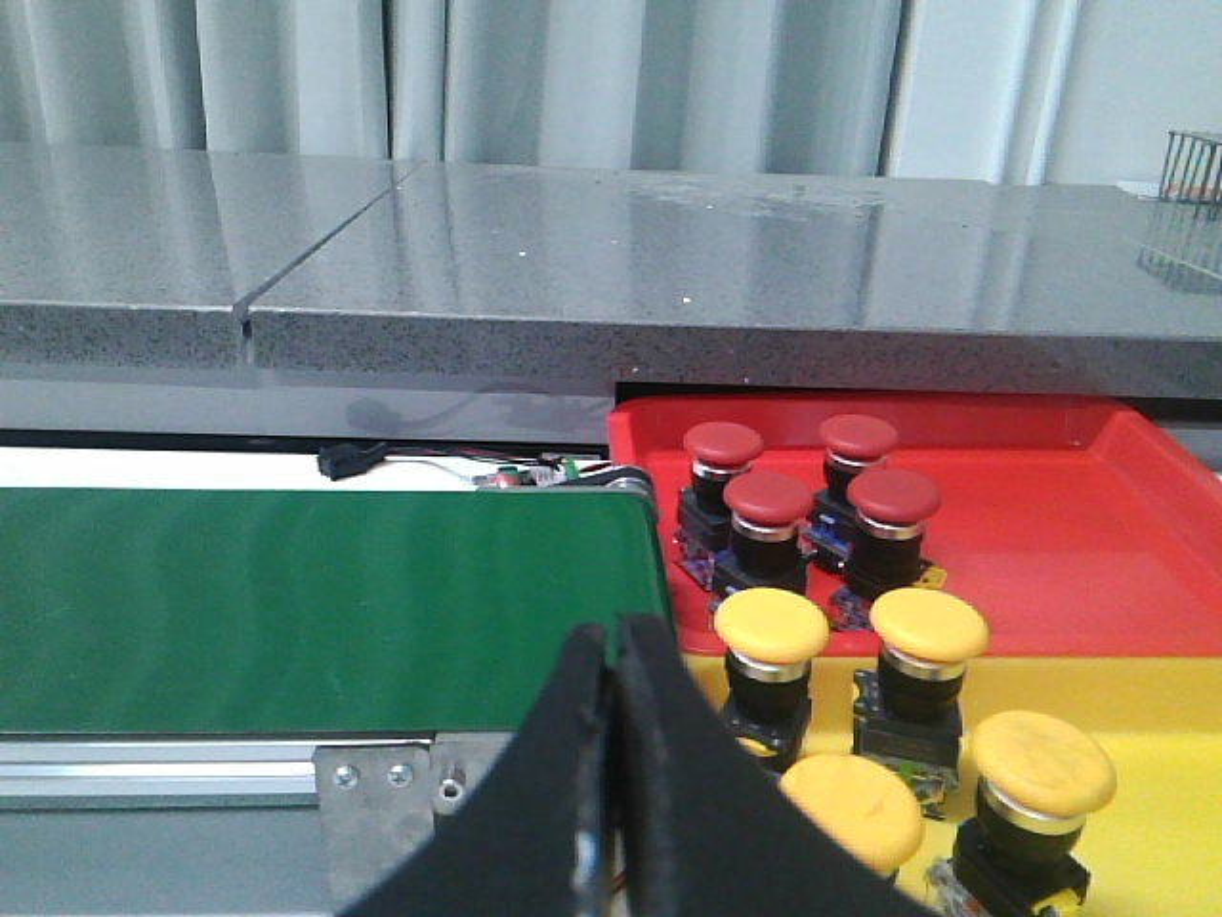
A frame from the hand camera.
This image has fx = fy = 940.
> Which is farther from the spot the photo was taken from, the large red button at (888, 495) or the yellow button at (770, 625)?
The large red button.
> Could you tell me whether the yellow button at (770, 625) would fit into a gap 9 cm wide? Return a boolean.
True
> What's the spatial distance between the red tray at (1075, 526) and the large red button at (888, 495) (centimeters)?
Best guess: 19.4 cm.
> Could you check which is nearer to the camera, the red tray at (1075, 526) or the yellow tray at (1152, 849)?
The yellow tray, I think.
